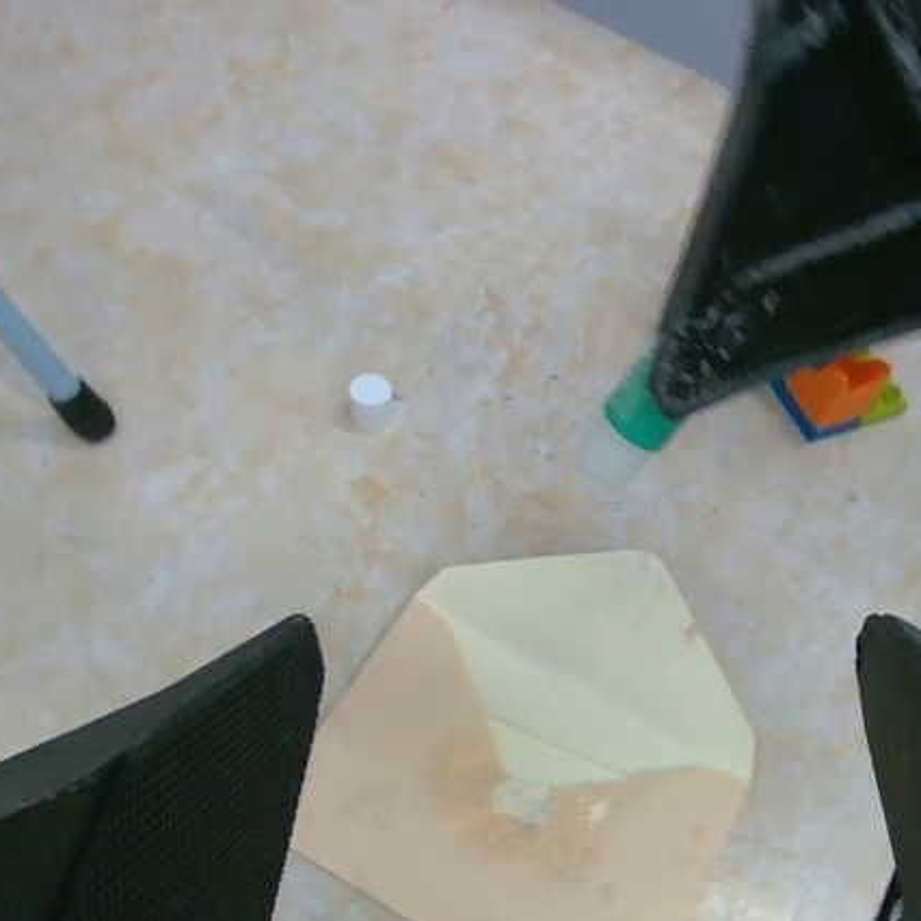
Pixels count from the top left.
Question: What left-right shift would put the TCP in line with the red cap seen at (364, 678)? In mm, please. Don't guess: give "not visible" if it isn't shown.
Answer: not visible

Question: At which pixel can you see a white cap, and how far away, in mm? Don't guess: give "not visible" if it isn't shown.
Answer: (370, 398), 434 millimeters

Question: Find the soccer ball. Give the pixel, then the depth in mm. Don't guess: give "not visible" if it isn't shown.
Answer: not visible

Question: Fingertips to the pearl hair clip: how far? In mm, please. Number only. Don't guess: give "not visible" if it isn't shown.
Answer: not visible

